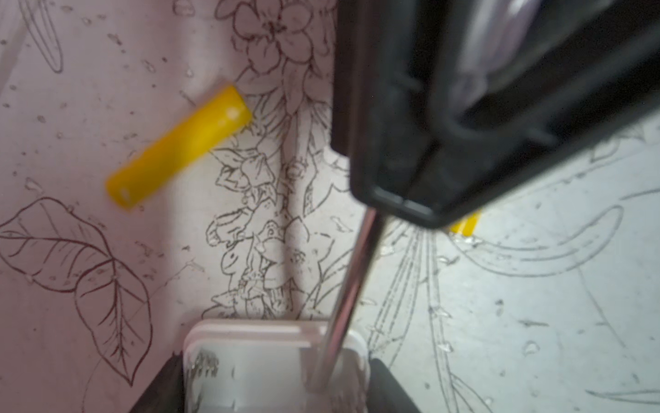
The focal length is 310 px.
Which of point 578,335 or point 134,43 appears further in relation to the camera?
point 578,335

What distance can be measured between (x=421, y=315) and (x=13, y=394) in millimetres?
142

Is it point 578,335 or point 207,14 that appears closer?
point 207,14

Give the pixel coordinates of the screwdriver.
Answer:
(347, 295)

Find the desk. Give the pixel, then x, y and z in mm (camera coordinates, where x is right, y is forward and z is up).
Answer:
(566, 361), at (67, 105, -42)

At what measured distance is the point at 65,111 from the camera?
0.269ft

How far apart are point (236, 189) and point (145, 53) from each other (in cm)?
4.6

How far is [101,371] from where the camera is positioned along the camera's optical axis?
0.307 ft

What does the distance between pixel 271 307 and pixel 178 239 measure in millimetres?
35

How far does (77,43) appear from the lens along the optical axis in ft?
0.262

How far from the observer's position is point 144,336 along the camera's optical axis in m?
0.093

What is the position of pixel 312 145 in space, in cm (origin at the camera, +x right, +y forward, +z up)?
(-0.6, 9.0, 1.7)

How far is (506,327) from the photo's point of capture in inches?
4.02

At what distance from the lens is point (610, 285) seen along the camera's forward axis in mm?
103

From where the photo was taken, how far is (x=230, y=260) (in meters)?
0.092

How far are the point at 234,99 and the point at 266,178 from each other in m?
0.023

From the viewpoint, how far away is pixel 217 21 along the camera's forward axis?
83mm

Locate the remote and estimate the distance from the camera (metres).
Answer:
[275,390], 0.088 metres

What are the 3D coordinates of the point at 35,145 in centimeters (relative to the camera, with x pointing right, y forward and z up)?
(-9.3, 8.2, 1.8)
